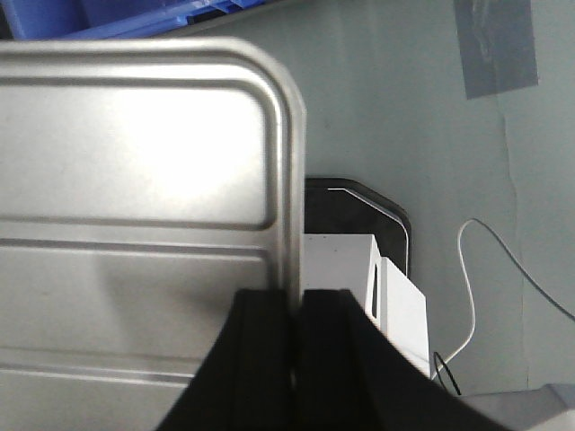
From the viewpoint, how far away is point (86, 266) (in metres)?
0.14

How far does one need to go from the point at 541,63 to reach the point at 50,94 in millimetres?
1112

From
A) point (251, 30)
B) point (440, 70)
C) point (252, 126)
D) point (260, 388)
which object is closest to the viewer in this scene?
point (260, 388)

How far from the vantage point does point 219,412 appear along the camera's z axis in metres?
0.07

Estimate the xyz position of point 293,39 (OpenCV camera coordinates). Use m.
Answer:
(0.011, -0.362, 1.001)

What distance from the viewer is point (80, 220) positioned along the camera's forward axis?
12.9 cm

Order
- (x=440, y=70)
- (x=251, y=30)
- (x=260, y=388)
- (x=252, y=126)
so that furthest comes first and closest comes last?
(x=251, y=30) > (x=440, y=70) > (x=252, y=126) > (x=260, y=388)

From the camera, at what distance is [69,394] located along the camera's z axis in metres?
0.16

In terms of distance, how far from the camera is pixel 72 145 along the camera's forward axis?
0.12 m

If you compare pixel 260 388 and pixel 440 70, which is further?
pixel 440 70

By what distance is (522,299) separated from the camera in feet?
3.13

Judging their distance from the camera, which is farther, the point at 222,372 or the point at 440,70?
the point at 440,70

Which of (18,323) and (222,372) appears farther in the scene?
(18,323)

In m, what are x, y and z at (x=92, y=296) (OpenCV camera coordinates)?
(-0.060, 0.030, 0.138)

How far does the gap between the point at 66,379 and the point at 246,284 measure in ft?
0.26

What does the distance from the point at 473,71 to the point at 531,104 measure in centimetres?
14.6

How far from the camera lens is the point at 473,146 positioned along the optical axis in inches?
34.47

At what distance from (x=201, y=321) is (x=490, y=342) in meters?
1.03

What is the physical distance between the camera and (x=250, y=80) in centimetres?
11.8

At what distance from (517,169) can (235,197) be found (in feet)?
2.91

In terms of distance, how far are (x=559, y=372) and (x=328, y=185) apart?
2.725 feet

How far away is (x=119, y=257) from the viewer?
0.13 m

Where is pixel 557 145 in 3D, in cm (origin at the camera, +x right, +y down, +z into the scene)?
(57.0, -11.6, 95.1)
